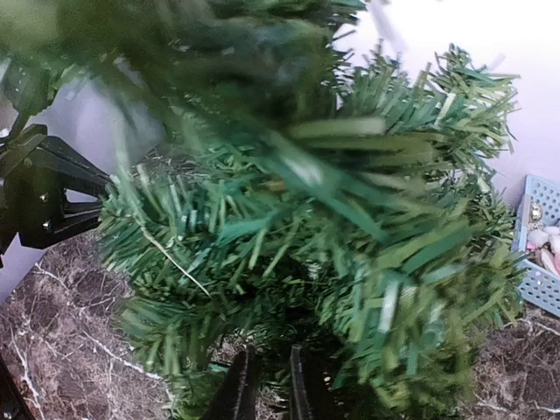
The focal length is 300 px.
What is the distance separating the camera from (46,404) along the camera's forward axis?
309 millimetres

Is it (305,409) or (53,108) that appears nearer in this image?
(305,409)

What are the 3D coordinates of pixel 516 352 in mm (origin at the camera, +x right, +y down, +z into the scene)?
(335, 193, 283)

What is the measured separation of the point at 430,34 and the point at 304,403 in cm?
48.8

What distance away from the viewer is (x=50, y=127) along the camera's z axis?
1.721ft

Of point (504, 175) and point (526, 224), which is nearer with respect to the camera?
point (526, 224)

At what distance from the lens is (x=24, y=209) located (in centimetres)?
14.1

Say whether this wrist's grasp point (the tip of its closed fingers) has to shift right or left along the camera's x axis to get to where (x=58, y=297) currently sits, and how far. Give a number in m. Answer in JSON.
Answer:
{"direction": "left", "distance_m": 0.406}

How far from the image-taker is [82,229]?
0.578 feet

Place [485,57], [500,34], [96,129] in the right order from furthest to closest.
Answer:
[96,129]
[485,57]
[500,34]

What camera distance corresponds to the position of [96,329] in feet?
1.321

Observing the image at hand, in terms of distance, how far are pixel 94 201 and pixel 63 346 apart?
1.238ft

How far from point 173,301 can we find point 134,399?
0.342 meters

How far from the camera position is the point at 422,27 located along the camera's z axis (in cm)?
35.6

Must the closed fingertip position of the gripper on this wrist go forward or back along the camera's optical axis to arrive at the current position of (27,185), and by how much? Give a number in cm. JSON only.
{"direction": "forward", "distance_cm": 4.4}

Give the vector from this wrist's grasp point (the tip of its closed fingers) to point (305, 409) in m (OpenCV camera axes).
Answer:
(0.008, -0.004, -0.032)

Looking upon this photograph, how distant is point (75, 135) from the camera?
1.932 feet

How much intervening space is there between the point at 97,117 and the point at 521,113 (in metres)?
0.871

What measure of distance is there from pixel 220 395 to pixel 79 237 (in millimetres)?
636

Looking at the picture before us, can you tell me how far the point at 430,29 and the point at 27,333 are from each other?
0.862 meters

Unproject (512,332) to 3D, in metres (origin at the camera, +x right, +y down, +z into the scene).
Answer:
(0.337, 0.171, 0.302)

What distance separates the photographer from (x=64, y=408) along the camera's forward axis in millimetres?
308

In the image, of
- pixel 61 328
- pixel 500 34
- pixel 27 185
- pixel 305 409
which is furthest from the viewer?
pixel 61 328

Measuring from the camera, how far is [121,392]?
1.085 ft

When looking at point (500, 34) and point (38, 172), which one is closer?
point (38, 172)

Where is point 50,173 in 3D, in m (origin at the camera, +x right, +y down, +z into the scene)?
(-0.132, -0.022, 0.144)

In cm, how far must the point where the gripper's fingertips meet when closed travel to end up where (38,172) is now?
16.3
